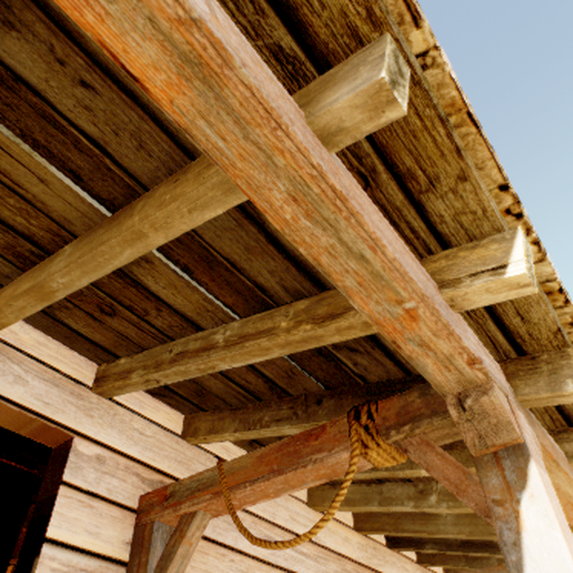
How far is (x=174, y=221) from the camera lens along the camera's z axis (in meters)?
1.49

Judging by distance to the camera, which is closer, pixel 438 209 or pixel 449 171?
pixel 449 171

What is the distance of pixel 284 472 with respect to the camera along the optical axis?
2.08m

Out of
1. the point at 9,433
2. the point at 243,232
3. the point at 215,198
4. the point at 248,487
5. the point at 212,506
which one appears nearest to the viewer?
the point at 215,198

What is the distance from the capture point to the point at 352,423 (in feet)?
6.50

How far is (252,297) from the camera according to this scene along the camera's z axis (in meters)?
2.02

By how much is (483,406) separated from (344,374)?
0.86 m

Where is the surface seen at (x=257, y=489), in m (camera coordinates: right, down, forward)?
(-0.13, 0.93, 2.18)

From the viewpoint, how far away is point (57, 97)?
142 centimetres

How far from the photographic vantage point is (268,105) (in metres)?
0.99

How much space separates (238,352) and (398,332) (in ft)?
2.63

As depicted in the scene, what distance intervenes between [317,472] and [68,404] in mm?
1394

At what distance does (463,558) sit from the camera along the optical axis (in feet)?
15.5

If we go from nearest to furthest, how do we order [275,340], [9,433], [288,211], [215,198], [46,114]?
[288,211] → [215,198] → [46,114] → [275,340] → [9,433]

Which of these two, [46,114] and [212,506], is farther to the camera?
[212,506]

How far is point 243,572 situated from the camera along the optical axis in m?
2.96

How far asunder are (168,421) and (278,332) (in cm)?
152

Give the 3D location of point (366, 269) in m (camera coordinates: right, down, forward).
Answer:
(0.20, -0.04, 1.28)

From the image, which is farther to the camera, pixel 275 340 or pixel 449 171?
pixel 275 340

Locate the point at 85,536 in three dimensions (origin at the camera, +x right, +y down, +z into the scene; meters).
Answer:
(-0.97, 1.22, 2.25)

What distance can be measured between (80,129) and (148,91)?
66cm

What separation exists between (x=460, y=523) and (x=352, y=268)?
334 cm

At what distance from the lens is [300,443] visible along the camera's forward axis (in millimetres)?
2128
